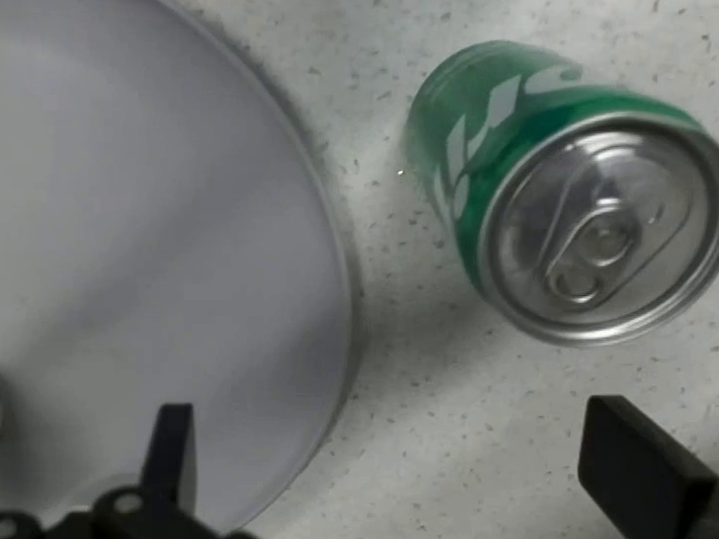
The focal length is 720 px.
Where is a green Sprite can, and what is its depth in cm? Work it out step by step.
Position in the image: (578, 176)
Edges: (508, 318), (612, 84)
Apparent size = √((612 - 508)² + (318 - 84)²) = 256 px
Actual size ≈ 5.2 cm
Distance from the camera = focal length · actual size / apparent size = 720 · 5.2 / 256 = 14.6 cm
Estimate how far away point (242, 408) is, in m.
0.294
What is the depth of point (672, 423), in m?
0.290
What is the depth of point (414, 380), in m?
0.287
